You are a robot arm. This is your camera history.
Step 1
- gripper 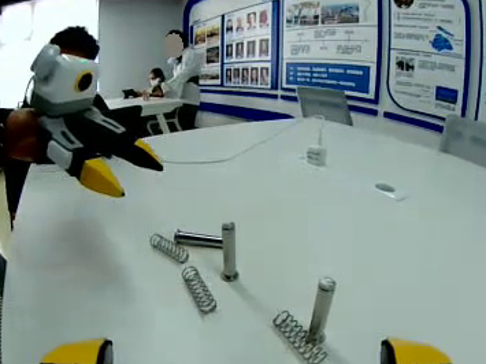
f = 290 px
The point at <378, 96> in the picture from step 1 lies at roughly 6.9 feet from the camera.
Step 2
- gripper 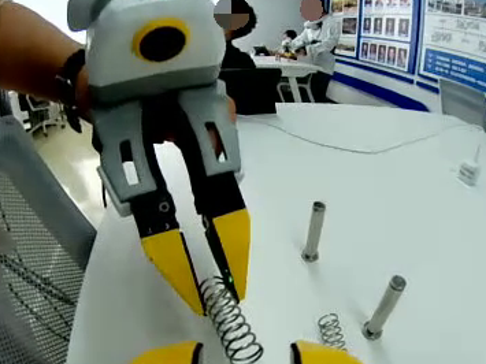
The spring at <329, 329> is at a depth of 0.6 feet.
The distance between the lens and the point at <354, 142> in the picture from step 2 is 1.8 feet.
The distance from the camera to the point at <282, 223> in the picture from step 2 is 1.0 feet.
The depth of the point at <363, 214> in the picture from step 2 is 1.1 feet.
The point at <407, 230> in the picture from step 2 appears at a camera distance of 1.0 feet.
